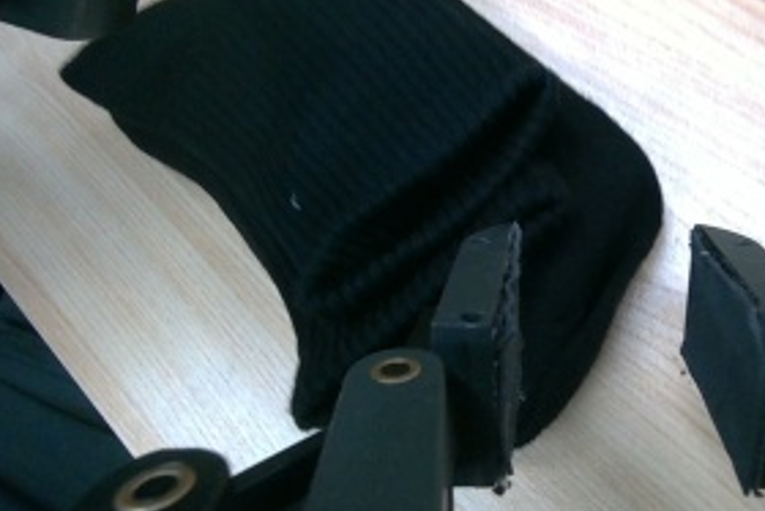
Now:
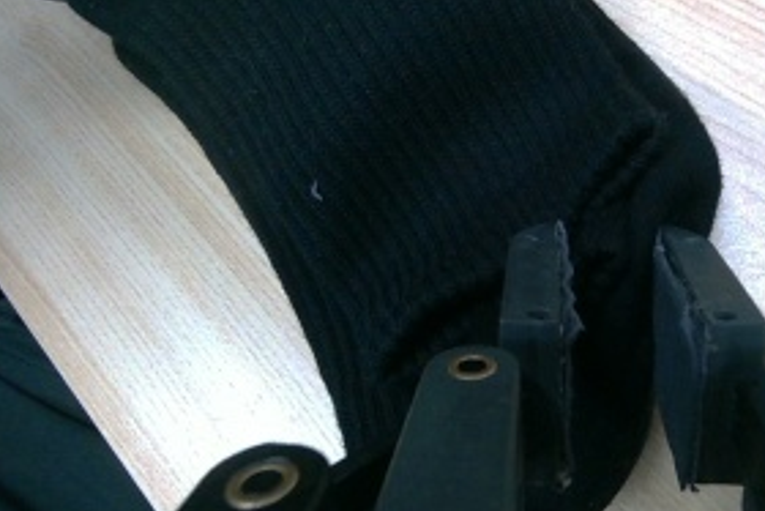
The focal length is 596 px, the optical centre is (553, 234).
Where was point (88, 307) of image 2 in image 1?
[82, 299]
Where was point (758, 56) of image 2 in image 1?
[640, 72]
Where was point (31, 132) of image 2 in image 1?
[29, 149]
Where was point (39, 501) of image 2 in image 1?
[33, 488]
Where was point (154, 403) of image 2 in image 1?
[141, 377]
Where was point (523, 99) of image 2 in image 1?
[447, 112]
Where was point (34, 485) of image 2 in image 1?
[27, 473]
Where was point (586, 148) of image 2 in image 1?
[497, 150]
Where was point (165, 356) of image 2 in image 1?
[150, 337]
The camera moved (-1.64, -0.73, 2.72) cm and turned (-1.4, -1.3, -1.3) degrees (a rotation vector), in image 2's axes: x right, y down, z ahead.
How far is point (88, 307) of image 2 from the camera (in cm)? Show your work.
In image 1: (82, 299)
Lens distortion: small
Without the rotation = (82, 299) rotated by (1.4, 1.3, 1.3) degrees = (103, 273)
Disparity in y = 273 - 307 = -34 px
Pixels from centre = 273 - 234 = 39 px
Depth = (focal length * move down - pixels from centre * move ahead) / disparity = (596 * (-0.73) - 39 * 2.72) / (-34) = (-435.08 - 106.08) / (-34) = -541.16 / (-34) = 15.9 cm
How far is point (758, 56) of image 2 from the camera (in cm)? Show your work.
In image 1: (640, 72)
Lens distortion: small
Without the rotation = (640, 72) rotated by (1.4, 1.3, 1.3) degrees = (658, 58)
Disparity in x = 658 - 758 = -100 px
Pixels from centre = 658 - 553 = 105 px
Depth = (focal length * move right - pixels from centre * move ahead) / disparity = (596 * (-1.64) - 105 * 2.72) / (-100) = (-977.44 - 285.6) / (-100) = -1263.04 / (-100) = 12.6 cm
